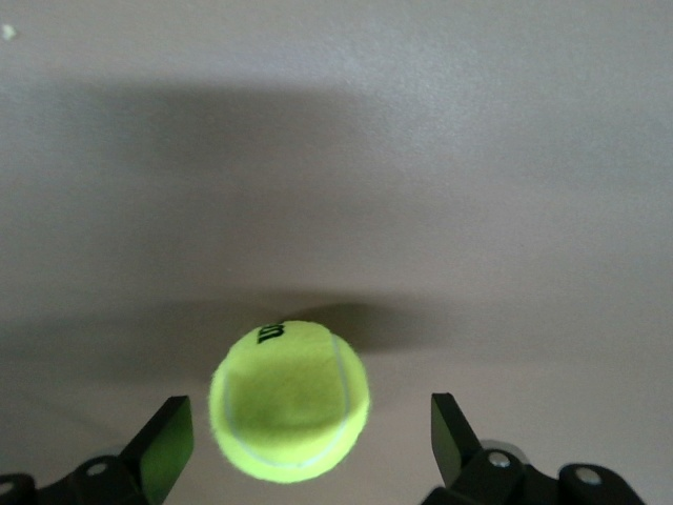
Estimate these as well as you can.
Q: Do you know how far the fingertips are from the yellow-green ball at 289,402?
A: 14 mm
